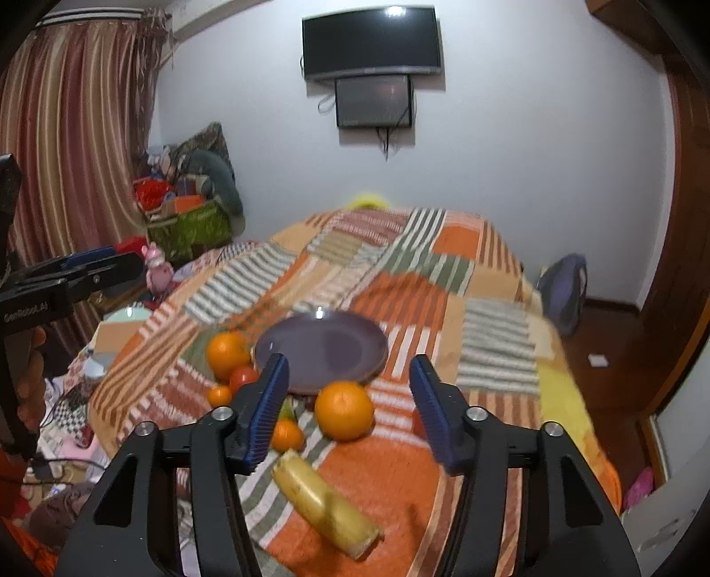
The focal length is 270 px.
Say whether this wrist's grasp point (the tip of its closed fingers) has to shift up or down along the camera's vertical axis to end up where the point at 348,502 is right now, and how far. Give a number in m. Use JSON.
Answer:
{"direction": "down", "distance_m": 0.129}

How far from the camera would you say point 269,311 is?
0.51 m

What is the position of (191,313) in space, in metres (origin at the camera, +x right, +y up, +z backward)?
(-0.311, -0.038, -0.487)

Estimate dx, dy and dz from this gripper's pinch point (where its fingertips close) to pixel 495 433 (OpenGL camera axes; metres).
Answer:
(0.041, -0.003, 0.066)

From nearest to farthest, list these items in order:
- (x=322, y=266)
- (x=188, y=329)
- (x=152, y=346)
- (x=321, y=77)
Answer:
(x=152, y=346)
(x=188, y=329)
(x=322, y=266)
(x=321, y=77)

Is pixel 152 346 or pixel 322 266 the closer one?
pixel 152 346

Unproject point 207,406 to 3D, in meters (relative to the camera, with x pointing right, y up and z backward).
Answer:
(-0.178, -0.142, -0.295)

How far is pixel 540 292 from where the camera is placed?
126.4 centimetres

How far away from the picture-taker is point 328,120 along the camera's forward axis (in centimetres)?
129.5

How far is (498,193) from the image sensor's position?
1.24 m

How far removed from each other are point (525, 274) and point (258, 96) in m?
1.95

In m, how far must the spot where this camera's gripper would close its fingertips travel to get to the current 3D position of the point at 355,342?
0.28

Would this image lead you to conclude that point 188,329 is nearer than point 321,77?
Yes

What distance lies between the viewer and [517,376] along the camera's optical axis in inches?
12.64

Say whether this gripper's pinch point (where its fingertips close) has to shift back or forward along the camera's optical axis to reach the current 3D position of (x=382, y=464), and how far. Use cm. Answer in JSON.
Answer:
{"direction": "forward", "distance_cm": 10.0}

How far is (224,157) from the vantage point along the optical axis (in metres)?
1.51

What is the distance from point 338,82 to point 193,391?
4.801 ft

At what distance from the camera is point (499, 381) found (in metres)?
0.32

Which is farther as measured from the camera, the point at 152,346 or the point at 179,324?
the point at 179,324

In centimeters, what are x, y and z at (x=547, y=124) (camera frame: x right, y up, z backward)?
(105.2, 89.3, -94.2)

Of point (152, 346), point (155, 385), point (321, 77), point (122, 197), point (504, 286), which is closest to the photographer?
point (155, 385)

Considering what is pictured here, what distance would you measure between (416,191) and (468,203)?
295mm

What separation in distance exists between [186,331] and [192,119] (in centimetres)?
183.7

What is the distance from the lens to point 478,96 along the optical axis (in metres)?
1.00

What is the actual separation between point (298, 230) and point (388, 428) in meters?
0.59

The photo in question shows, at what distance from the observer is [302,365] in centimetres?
36.4

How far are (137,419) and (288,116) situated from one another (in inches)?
63.15
